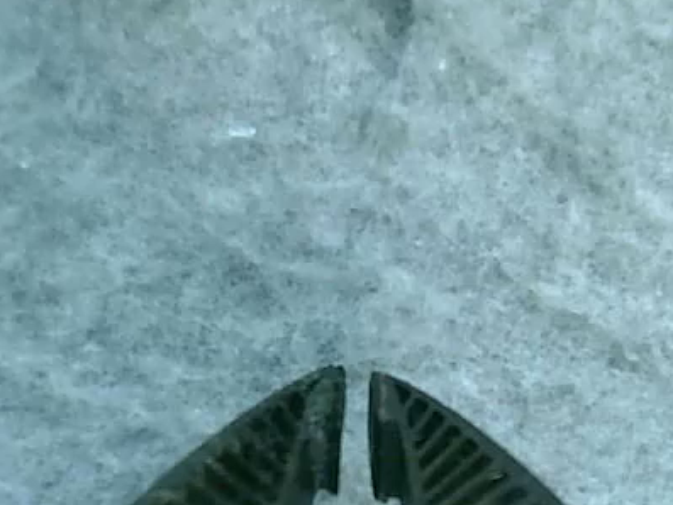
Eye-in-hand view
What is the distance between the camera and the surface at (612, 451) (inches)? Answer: 5.2 in.
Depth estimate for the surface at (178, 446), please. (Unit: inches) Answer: 5.2 in.
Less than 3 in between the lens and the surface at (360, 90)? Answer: No.
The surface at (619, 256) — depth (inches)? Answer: 5.3 in.
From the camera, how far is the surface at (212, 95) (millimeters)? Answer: 138 mm.
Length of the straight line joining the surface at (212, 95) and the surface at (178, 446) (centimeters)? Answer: 6.1 cm.
